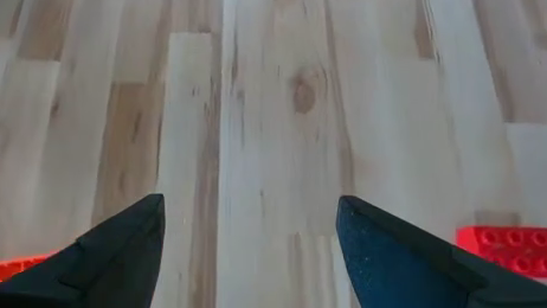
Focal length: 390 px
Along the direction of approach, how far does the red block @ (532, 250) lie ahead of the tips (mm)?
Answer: That'd be 107mm.
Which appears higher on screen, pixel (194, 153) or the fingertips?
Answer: Pixel (194, 153) is higher in the shot.
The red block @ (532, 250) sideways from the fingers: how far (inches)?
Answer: 7.3in right.
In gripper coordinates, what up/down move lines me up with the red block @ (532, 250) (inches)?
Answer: You'd move 3.4in down.
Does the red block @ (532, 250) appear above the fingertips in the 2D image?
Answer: No.
